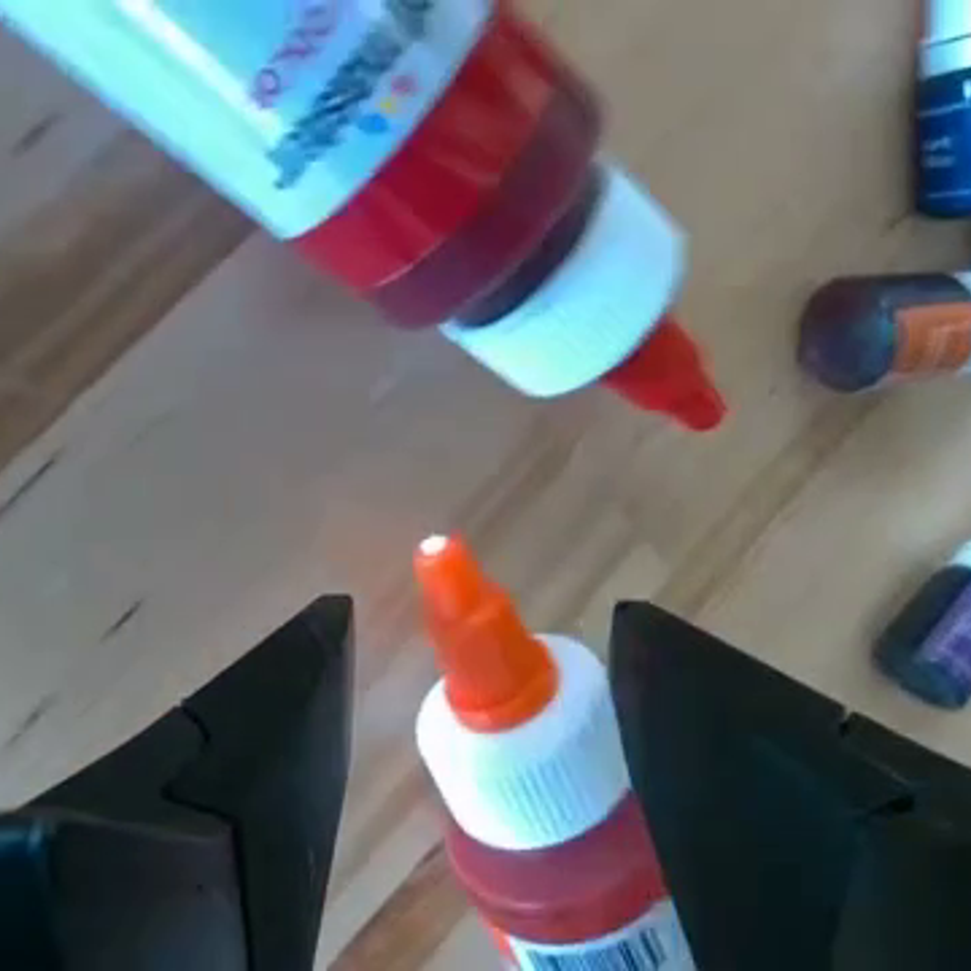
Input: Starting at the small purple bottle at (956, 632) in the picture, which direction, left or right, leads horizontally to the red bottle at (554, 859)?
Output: left
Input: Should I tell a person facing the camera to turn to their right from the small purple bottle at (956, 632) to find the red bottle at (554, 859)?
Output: yes
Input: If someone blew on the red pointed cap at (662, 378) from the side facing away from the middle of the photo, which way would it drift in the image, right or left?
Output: left
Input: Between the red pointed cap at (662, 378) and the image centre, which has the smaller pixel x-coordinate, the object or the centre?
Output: the centre
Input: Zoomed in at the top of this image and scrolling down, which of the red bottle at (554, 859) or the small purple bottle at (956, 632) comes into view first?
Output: the small purple bottle
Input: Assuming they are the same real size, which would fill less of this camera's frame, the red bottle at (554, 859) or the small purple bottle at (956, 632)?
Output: the small purple bottle
